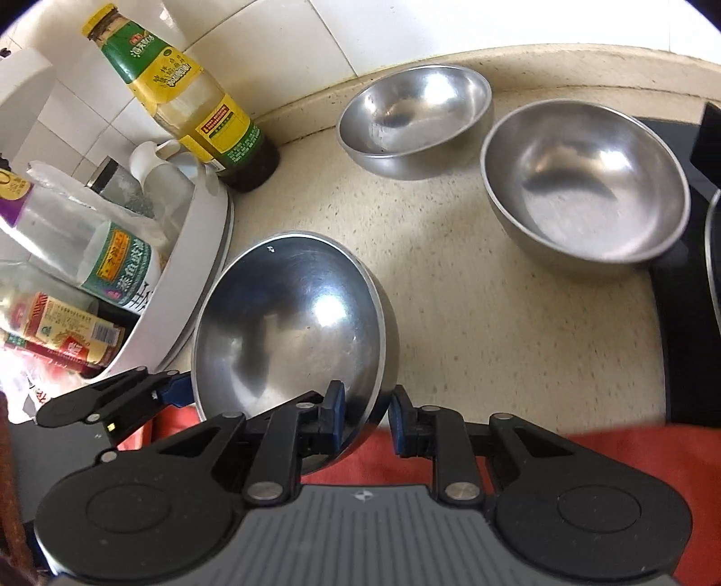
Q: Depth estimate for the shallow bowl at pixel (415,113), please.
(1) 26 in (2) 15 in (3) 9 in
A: 3
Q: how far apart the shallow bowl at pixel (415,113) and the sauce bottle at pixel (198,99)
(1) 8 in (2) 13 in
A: 1
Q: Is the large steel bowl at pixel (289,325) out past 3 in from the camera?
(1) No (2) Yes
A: 2
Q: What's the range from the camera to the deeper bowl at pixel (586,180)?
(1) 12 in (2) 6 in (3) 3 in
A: 2
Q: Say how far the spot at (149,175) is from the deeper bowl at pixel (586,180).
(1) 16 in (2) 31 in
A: 1
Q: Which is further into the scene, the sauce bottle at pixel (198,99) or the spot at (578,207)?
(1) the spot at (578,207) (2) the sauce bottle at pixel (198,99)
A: 2
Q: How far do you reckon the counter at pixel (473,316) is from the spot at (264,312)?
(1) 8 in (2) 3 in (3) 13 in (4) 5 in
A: 4
